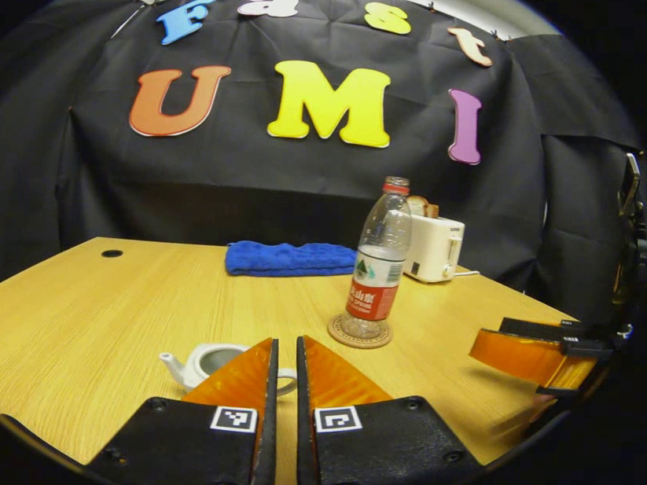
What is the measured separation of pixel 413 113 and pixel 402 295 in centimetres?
60.3

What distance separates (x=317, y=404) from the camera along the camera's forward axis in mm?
81

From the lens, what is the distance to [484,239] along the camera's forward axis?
76.2cm

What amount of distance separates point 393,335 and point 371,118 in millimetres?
627

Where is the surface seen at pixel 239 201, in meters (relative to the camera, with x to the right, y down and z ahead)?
(-0.210, -0.118, 0.600)

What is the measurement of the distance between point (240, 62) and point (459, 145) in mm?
743

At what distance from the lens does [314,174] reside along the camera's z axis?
0.629m

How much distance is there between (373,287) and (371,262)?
3.3 cm

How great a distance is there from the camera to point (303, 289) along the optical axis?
43.9cm

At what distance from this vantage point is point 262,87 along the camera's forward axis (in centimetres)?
56.6

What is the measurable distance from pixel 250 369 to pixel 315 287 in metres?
0.351

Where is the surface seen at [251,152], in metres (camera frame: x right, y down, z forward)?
(-0.181, -0.265, 0.588)

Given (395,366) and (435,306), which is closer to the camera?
(395,366)

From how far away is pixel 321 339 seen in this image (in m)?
0.283

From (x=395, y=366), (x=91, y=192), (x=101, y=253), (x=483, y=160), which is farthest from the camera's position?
(x=483, y=160)

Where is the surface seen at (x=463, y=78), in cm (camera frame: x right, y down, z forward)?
(58.1, -71.5, 66.5)

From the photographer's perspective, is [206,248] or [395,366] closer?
[395,366]

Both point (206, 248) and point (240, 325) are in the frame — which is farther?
point (206, 248)

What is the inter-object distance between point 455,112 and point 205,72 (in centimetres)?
80.6

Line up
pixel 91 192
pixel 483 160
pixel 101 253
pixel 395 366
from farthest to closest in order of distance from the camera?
1. pixel 483 160
2. pixel 91 192
3. pixel 101 253
4. pixel 395 366

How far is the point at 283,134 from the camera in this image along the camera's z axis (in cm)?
60.0

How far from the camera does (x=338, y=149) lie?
2.072 ft

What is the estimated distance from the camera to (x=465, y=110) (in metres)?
0.654
